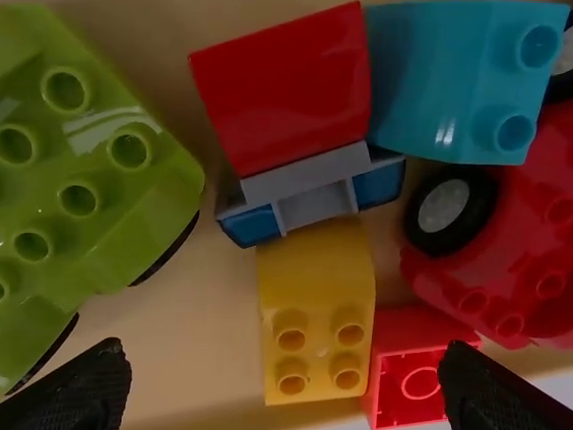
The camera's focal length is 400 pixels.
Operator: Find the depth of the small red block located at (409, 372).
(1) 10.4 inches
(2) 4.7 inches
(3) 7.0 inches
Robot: (2) 4.7 inches
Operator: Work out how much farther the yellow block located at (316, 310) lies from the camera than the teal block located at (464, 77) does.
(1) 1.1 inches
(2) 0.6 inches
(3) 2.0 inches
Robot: (1) 1.1 inches
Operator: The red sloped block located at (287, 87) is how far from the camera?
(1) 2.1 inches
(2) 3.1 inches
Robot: (2) 3.1 inches
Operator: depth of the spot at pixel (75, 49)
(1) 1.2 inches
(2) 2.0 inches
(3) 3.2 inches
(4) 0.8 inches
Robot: (3) 3.2 inches
